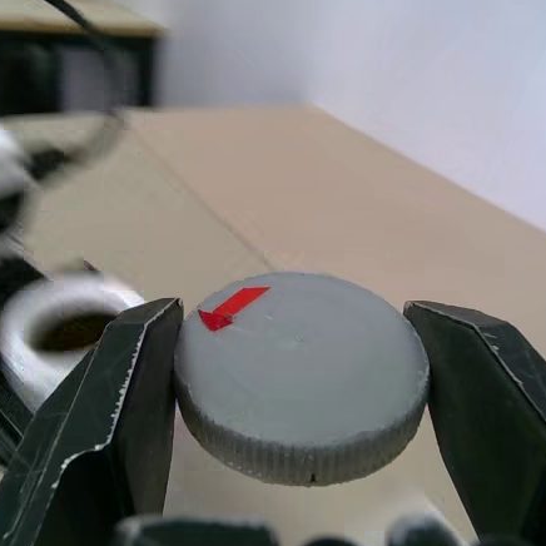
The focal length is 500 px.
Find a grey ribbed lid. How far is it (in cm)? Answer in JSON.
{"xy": [304, 388], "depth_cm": 8.3}
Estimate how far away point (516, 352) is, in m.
0.070
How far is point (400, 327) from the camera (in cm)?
9.6
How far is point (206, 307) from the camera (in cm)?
10.4
